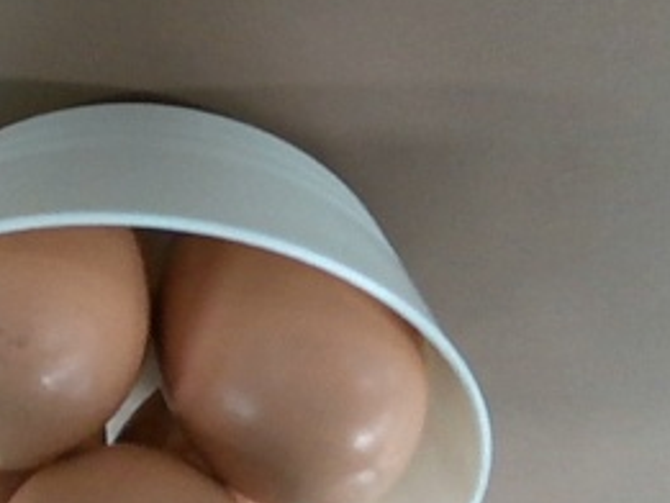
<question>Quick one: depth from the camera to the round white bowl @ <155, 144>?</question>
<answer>144mm</answer>
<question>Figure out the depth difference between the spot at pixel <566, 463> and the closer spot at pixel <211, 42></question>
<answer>82mm</answer>
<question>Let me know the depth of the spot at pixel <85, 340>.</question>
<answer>134mm</answer>
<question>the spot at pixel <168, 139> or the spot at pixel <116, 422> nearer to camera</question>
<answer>the spot at pixel <168, 139></answer>
